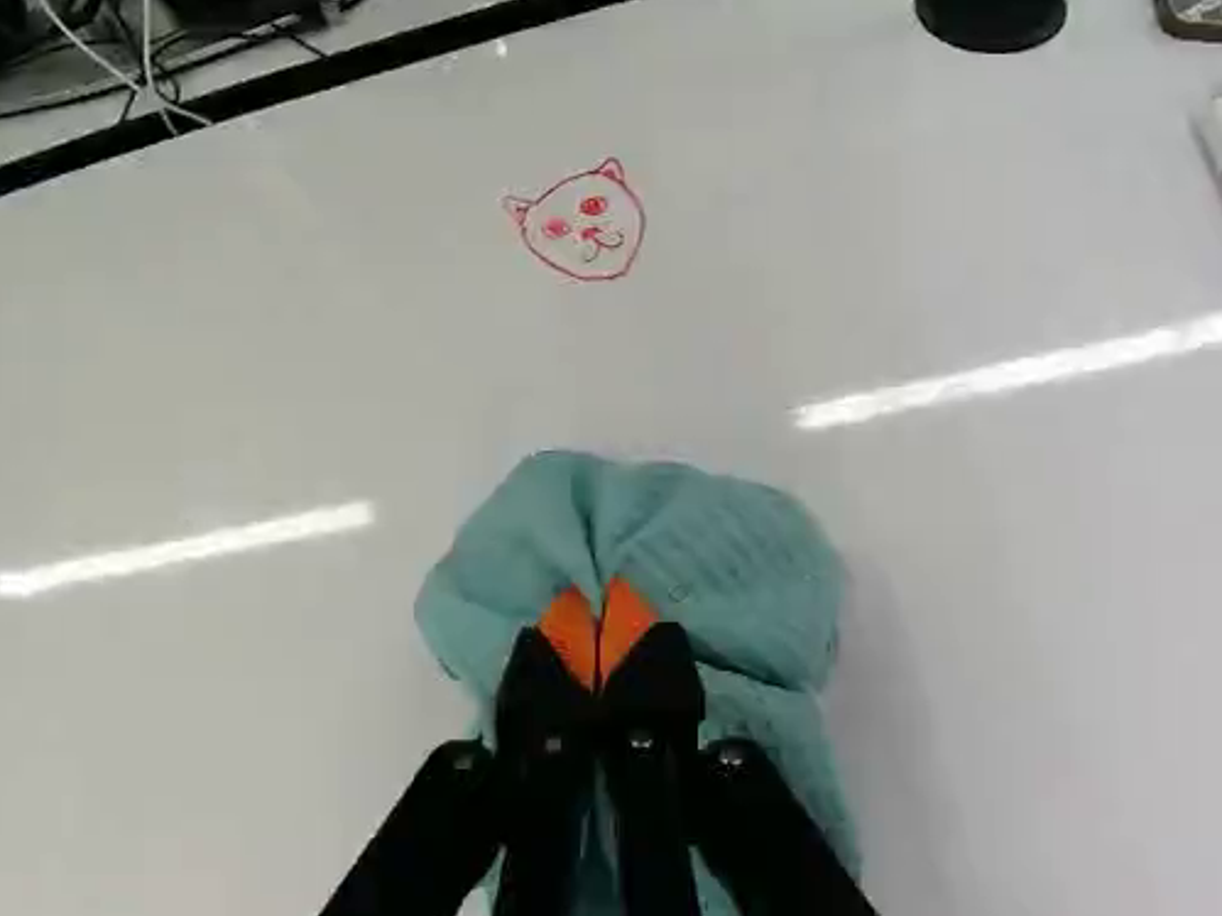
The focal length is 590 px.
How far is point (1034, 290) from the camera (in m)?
0.30
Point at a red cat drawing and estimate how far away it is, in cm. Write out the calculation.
Position in the image: (581, 219)
Endpoints: (529, 251), (641, 207)
Span in the image = √((641 − 529)² + (251 − 207)²) = 120 px
Real span ≈ 7.2 cm
Distance = focal length × real span / span in the image = 590 × 7.2 / 120 = 35.4 cm
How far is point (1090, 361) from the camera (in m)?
0.28
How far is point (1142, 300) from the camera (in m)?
0.29
